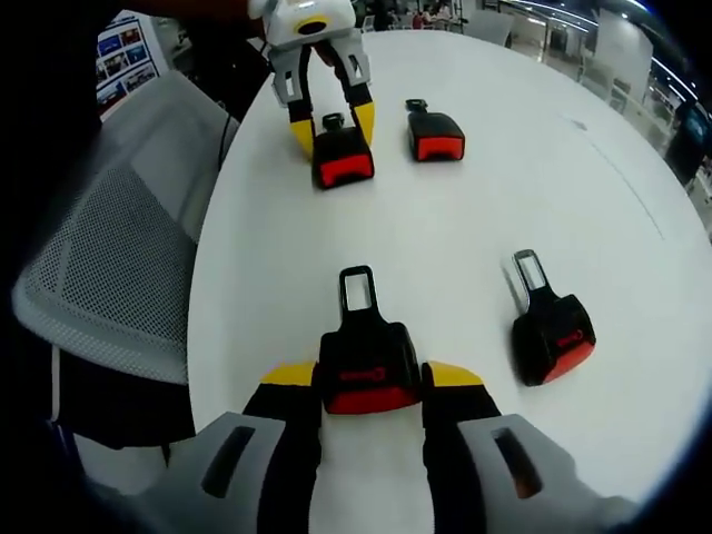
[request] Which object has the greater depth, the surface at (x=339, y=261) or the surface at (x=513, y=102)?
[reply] The surface at (x=513, y=102)
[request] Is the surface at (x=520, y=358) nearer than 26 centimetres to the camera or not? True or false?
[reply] True
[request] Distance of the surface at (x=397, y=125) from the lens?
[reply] ~25.2 centimetres
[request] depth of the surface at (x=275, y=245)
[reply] ~18.4 centimetres
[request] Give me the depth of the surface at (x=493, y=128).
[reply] ~23.4 centimetres
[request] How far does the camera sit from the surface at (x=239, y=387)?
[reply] ~12.9 centimetres
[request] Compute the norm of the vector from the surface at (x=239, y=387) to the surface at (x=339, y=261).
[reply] ~11.6 centimetres
